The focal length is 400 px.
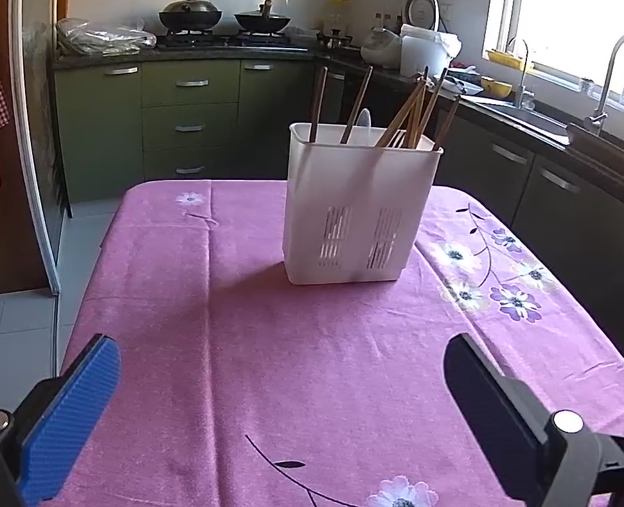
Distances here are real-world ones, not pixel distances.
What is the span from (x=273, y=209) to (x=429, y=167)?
25.6 centimetres

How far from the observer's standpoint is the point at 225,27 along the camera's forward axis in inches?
78.35

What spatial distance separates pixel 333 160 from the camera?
34.0cm

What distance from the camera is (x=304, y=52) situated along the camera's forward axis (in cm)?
182.9

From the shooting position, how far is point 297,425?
280 mm

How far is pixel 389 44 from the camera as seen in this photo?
1.524 m

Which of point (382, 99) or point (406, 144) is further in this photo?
point (382, 99)

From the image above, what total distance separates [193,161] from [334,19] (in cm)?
131.6

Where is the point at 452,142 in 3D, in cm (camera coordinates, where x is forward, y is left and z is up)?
(120.7, -46.5, 35.7)

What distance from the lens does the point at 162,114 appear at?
166.7cm

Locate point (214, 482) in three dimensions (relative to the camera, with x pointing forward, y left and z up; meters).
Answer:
(0.230, 0.062, -0.157)

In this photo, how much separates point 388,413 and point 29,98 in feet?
4.630

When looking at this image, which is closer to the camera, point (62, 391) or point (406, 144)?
point (62, 391)

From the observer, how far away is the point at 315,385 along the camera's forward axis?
31.4cm

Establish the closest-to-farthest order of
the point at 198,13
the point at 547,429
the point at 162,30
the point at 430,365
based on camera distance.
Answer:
1. the point at 547,429
2. the point at 430,365
3. the point at 198,13
4. the point at 162,30

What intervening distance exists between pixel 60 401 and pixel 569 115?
5.659 ft

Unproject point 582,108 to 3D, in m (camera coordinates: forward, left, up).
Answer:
(1.215, -1.083, 0.545)

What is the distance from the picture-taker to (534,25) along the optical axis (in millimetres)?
1399

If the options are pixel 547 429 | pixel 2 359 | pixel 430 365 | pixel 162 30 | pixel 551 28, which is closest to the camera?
pixel 547 429

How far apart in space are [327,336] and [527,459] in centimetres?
30.1

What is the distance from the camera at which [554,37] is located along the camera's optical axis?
4.356 ft

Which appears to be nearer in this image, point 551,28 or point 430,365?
point 430,365

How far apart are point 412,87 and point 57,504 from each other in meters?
1.456
